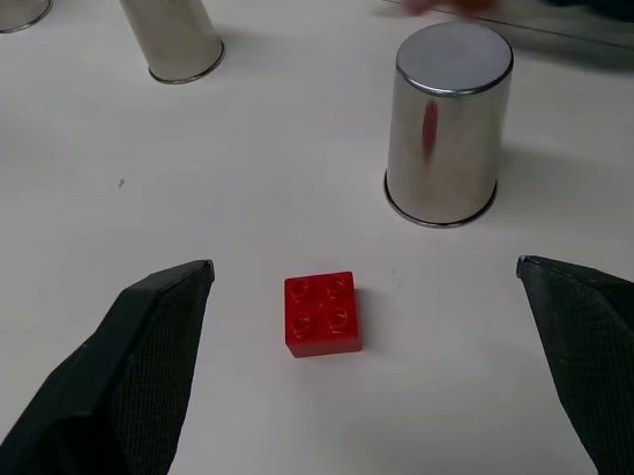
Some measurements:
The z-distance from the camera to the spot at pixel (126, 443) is 61 mm.
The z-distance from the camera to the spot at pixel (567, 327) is 83 mm.
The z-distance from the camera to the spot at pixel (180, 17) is 286 mm.
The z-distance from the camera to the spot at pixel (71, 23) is 381 mm.
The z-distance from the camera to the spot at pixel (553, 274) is 89 mm.
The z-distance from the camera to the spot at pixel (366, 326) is 201 mm.
